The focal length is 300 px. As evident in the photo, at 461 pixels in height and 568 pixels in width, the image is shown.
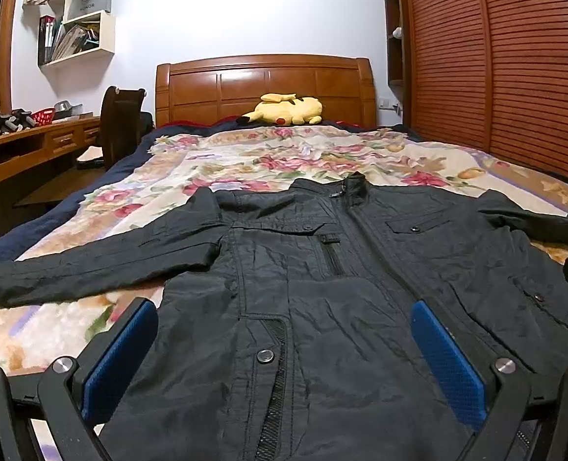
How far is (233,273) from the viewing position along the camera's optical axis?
32.1cm

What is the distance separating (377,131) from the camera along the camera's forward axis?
5.018 ft

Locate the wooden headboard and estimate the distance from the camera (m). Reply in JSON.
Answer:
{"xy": [266, 84], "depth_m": 1.602}

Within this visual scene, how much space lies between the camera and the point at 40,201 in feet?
2.97

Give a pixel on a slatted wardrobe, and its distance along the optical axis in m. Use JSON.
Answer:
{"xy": [511, 35], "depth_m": 0.664}

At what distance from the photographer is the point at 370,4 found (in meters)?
1.50

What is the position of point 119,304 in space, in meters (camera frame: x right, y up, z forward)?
(-0.169, -0.078, 0.276)

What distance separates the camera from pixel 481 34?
811mm

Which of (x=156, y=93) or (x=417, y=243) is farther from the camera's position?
(x=156, y=93)

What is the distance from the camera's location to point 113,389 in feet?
0.23

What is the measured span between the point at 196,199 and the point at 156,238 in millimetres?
101

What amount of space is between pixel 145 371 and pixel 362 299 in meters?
0.19

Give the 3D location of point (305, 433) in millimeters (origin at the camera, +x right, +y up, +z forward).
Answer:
(12, -114, 143)

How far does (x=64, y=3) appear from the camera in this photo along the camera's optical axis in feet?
3.65

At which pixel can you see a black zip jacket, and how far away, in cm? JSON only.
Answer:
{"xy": [340, 280], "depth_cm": 29.7}

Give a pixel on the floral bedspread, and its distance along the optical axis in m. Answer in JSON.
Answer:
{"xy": [242, 163], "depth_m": 0.901}

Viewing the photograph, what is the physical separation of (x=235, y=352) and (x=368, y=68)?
188.0 centimetres

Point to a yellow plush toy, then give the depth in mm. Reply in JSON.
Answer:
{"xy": [286, 110], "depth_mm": 1489}

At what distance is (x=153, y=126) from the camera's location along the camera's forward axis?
5.358ft

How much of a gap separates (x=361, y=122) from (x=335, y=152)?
0.83m

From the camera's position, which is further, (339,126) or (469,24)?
(339,126)

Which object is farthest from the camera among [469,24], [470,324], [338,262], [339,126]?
[339,126]
